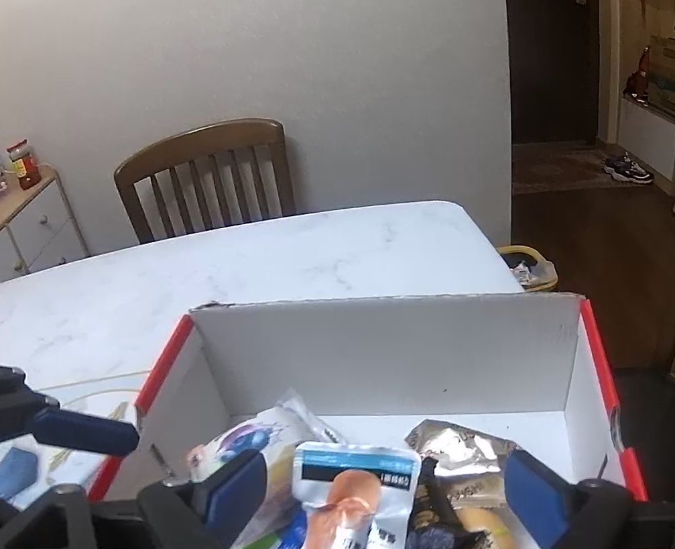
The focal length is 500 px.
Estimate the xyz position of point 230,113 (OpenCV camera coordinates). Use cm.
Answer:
(-28.6, -42.8, 125.0)

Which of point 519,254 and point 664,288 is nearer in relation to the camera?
point 519,254

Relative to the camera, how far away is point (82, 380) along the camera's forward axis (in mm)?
487

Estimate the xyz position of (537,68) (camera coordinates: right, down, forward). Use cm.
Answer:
(114.8, -126.5, 263.5)

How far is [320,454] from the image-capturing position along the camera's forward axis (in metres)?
0.255

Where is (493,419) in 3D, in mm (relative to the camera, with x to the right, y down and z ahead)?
(117, 108, 351)

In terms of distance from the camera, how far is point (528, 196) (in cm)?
237.6

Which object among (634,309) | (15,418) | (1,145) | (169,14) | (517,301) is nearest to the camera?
(15,418)

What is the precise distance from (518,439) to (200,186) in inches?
45.35

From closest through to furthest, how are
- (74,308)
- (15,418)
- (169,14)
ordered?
(15,418)
(74,308)
(169,14)

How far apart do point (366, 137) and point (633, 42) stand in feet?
7.160

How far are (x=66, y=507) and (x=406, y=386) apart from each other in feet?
0.996

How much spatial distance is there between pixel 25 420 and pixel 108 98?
1.253 metres

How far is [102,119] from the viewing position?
1227 mm

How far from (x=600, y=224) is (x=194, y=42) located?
184.9 cm

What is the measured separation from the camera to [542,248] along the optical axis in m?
1.954

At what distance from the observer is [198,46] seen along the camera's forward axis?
1.151 meters

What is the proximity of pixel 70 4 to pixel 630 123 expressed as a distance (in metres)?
2.792

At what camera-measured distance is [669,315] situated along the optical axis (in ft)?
2.365

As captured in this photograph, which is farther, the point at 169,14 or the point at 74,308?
the point at 169,14

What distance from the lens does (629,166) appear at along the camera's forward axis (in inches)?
94.58

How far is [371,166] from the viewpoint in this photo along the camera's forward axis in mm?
1343

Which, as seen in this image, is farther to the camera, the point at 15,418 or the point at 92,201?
the point at 92,201
